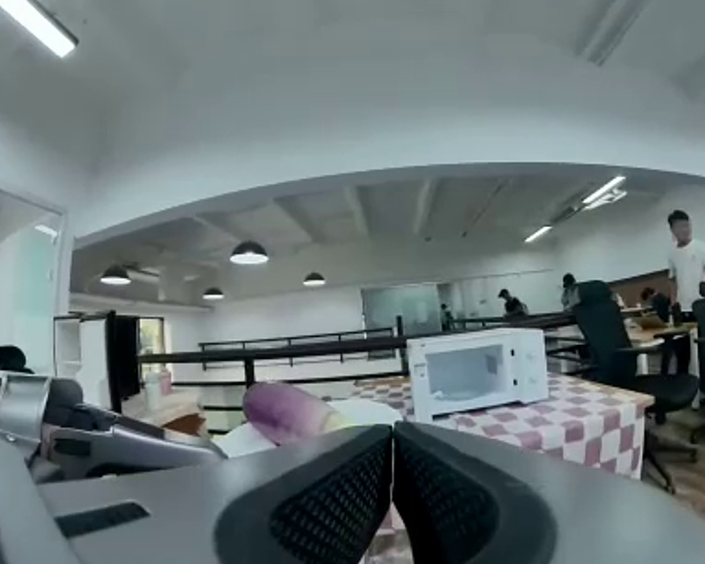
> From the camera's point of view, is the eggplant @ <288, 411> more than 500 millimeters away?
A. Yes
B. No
B
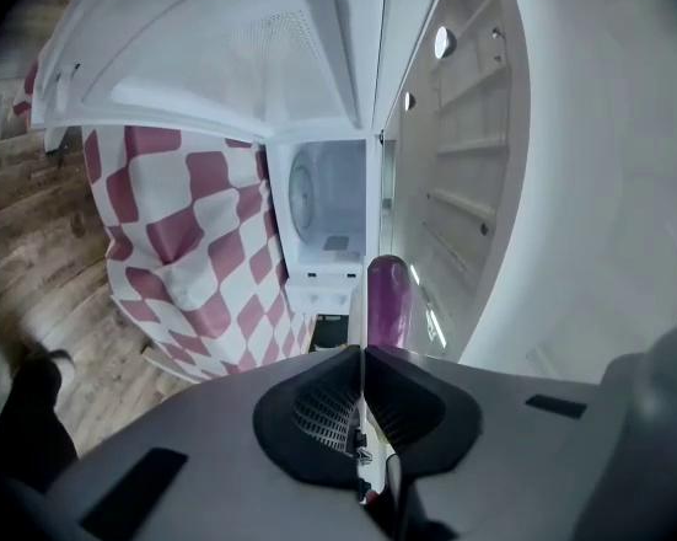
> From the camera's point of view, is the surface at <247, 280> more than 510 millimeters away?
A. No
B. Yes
A
